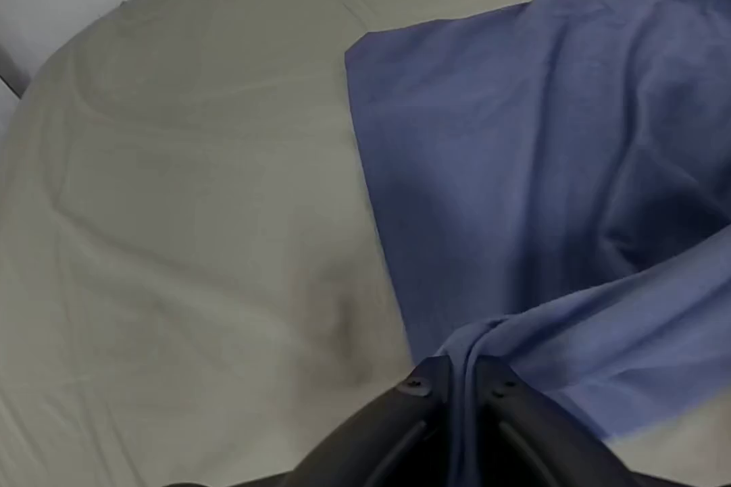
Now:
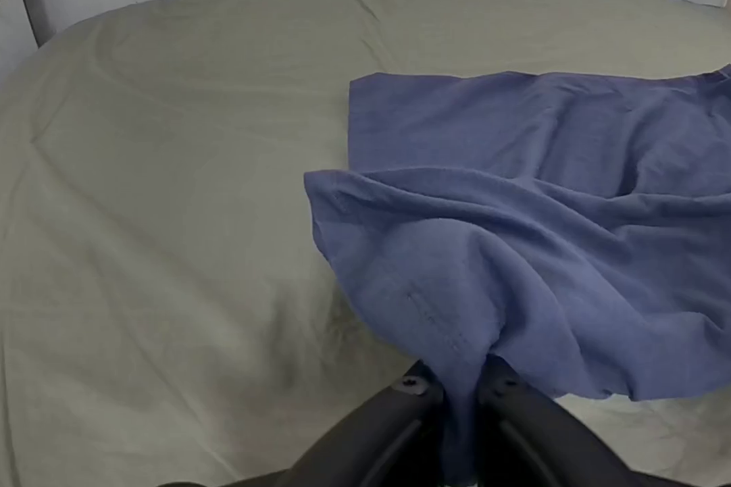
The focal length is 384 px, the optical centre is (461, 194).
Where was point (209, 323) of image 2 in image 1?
[289, 335]
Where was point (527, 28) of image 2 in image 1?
out of view
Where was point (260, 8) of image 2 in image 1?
out of view
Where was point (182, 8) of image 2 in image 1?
[145, 10]
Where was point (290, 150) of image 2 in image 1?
[305, 147]
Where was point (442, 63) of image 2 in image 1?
[425, 9]
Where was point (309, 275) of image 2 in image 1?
[361, 269]
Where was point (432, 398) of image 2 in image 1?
on the gripper
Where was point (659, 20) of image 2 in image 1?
out of view
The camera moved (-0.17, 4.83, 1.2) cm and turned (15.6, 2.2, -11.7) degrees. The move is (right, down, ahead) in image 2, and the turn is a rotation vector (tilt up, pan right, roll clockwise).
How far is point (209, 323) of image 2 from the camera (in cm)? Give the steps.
Match in image 1: (289, 335)
Lens distortion: too large to triangulate
Depth ~ 17.2 cm
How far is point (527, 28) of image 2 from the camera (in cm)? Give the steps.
Match in image 1: out of view, so can't triangulate
Depth ~ 51.3 cm
